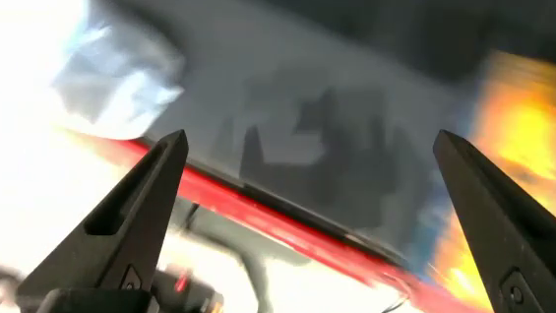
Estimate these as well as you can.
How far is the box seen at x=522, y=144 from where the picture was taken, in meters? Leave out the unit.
0.172
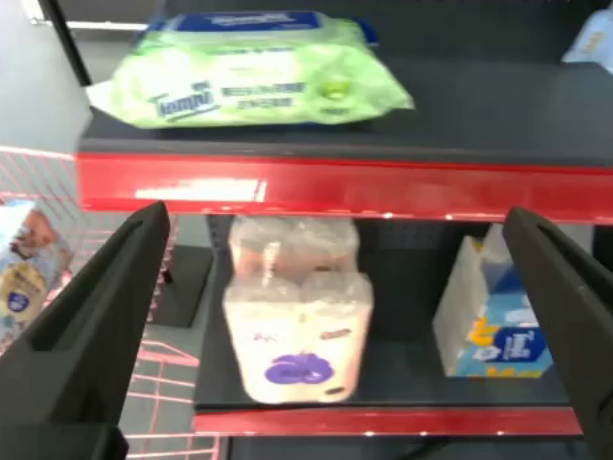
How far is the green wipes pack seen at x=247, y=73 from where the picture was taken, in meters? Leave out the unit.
0.261
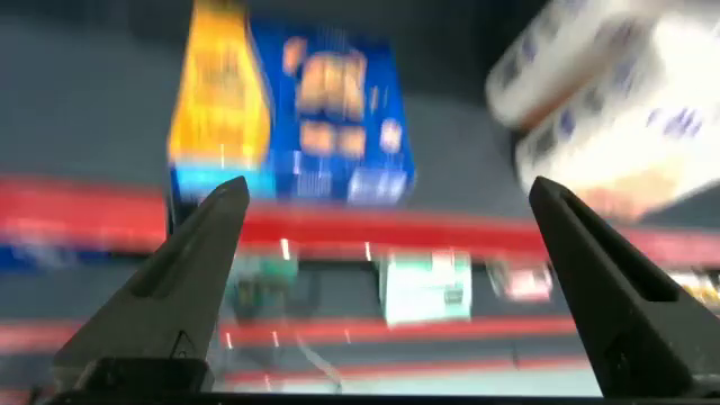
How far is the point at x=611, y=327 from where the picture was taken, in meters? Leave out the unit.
0.082
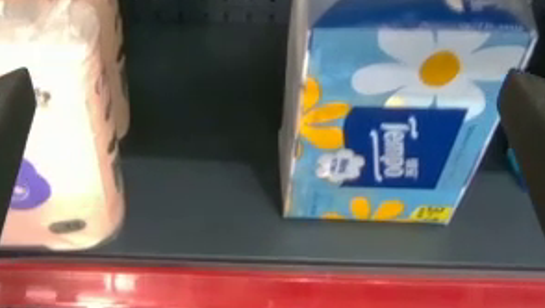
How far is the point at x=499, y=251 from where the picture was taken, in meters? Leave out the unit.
0.505
